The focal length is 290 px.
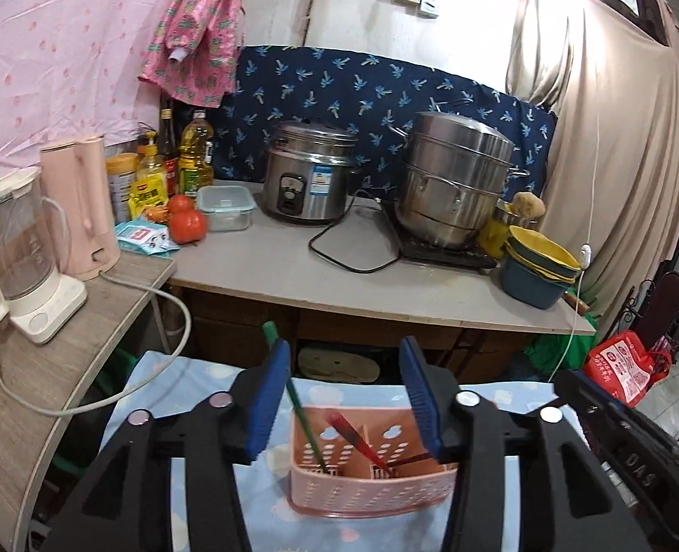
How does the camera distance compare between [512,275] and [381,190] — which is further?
[381,190]

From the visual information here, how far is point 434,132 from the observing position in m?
0.587

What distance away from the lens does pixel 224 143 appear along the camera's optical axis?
0.931 m

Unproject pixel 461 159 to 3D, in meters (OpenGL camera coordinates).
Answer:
(0.273, 0.259, -0.575)

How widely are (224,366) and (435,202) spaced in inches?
21.97

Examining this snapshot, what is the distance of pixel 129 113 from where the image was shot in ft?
1.997

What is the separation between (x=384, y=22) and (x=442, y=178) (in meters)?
0.713

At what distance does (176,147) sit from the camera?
0.719 meters

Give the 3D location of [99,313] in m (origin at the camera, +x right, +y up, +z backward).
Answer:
(-0.362, -0.060, -0.327)

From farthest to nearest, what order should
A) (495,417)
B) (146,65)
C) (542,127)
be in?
(542,127)
(146,65)
(495,417)

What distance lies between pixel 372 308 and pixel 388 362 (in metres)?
0.579

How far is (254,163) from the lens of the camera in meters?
0.979

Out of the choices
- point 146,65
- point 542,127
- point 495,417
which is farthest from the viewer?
point 542,127

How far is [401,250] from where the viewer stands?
0.700 m

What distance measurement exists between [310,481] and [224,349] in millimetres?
637

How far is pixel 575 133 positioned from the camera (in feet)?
2.166

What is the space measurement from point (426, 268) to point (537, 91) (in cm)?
85.5

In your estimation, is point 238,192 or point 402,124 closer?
point 238,192

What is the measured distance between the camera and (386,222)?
2.971 ft

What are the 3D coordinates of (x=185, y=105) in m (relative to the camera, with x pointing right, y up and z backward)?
(-0.558, 0.607, -0.811)

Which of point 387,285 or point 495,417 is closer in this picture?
point 495,417

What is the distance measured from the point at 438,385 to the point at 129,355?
67.6 cm

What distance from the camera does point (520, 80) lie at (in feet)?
2.535
